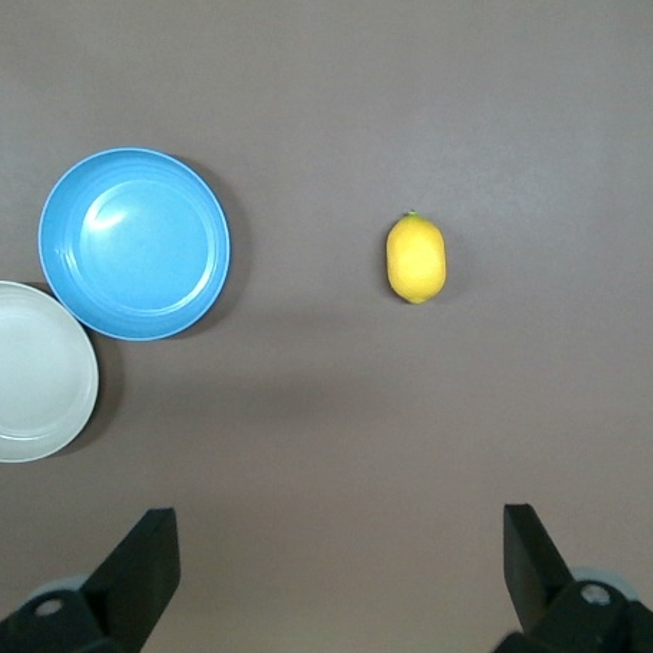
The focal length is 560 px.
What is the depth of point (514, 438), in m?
0.606
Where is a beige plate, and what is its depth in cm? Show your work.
Location: (7, 371)
Opposite edges: (7, 281), (7, 461)
Apparent size = 461 − 281 = 180 px
True size ≈ 19.3 cm
Distance from the camera = focal length × true size ÷ apparent size = 560 × 19.3 ÷ 180 = 60.0 cm
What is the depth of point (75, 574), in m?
0.629
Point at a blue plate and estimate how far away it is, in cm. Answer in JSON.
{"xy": [136, 242], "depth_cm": 57.8}
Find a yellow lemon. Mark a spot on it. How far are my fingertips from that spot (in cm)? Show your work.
Where the fingertips would meet: pixel (342, 513), depth ≈ 16.4 cm
Yellow lemon: pixel (417, 259), depth ≈ 53.1 cm
Ahead = object depth − fingertip depth = 53.1 − 16.4 = 36.7 cm
Right of the fingertips ≈ 4.7 cm
Down from the fingertips ≈ -10.9 cm
Distance = √(ahead² + right² + down²) = √(36.7² + 4.7² + (-10.9)²) = 38.6 cm
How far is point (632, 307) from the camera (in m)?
0.588
